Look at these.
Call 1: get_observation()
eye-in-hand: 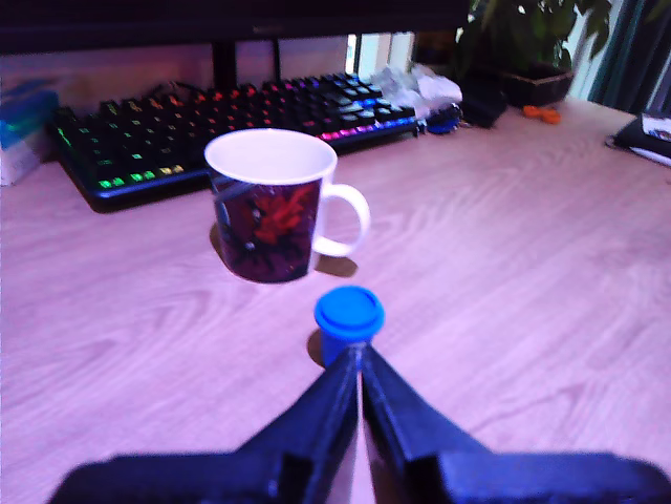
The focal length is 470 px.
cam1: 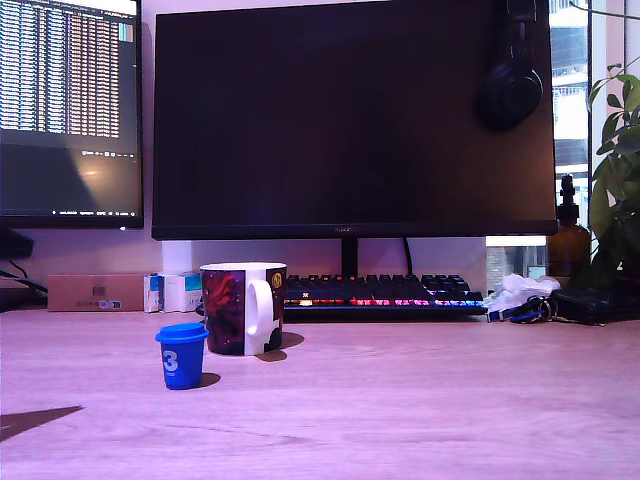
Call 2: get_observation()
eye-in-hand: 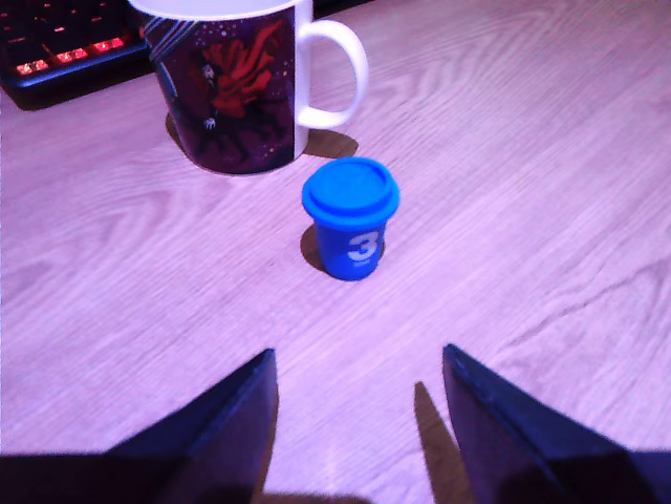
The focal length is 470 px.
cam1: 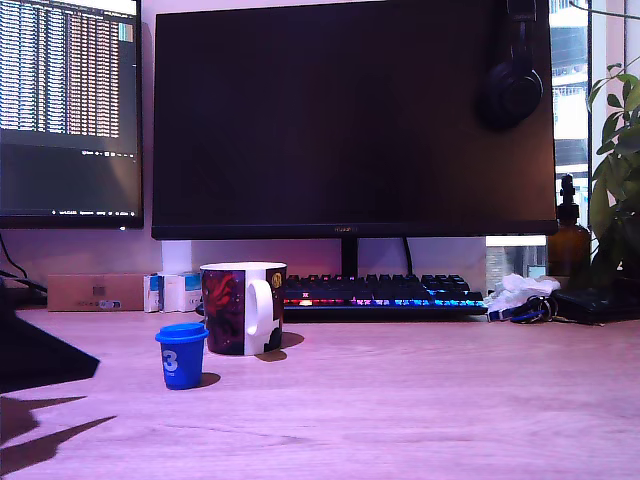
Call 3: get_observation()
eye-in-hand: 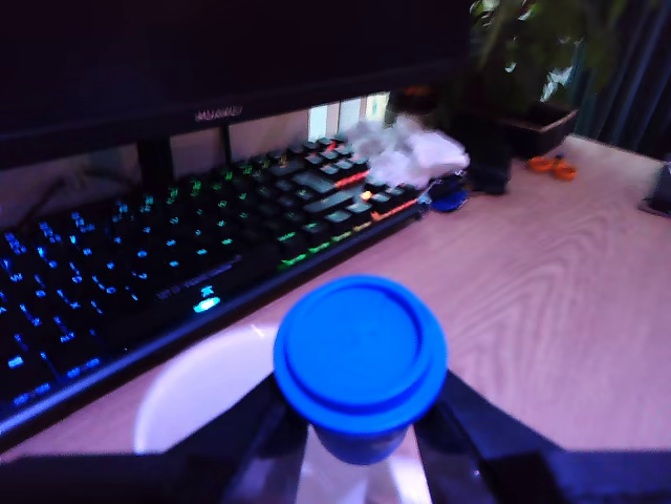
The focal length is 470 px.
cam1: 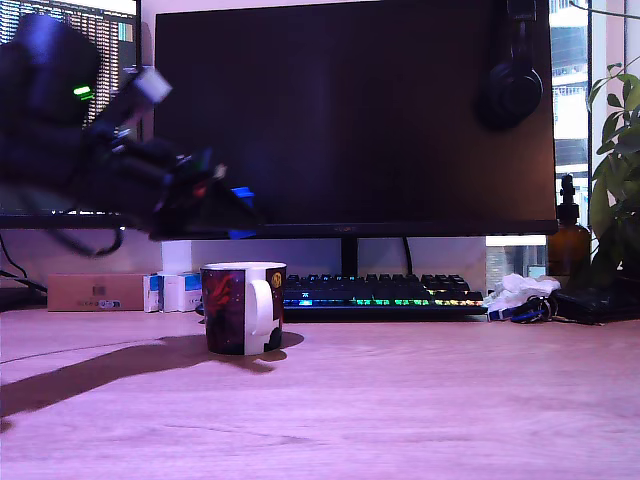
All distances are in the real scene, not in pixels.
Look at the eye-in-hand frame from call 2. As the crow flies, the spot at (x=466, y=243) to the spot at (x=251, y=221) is 10.0 cm.
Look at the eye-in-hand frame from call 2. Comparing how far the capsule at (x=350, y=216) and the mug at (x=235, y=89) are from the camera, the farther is the mug.
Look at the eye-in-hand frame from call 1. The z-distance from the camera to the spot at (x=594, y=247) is 39.3 cm.
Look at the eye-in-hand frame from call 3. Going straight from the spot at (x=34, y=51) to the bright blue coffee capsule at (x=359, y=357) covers 20.6 cm.
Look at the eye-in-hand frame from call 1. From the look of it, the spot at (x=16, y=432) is 21.7 cm from the camera.
